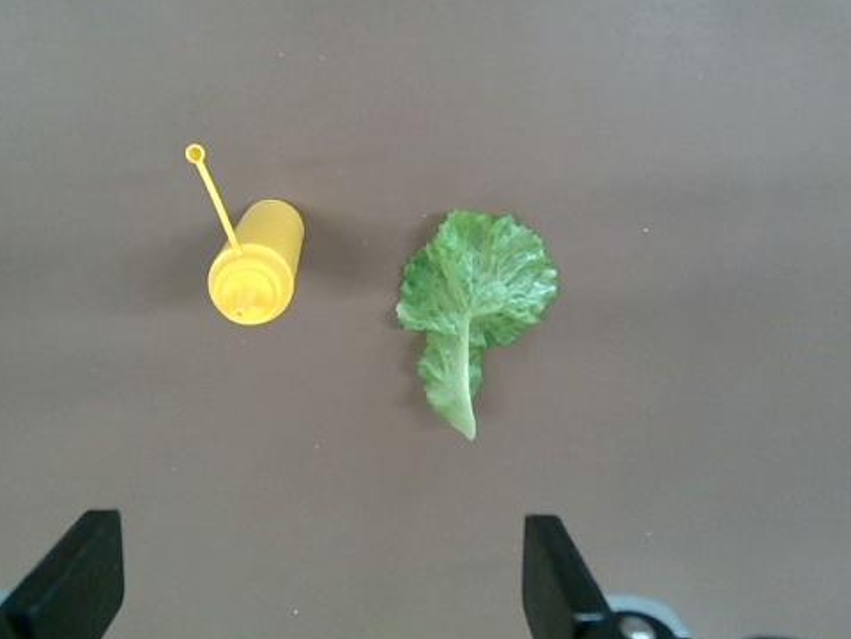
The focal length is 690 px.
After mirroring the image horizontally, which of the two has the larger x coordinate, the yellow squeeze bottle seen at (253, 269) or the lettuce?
the yellow squeeze bottle
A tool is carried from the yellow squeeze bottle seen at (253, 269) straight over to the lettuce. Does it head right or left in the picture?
right
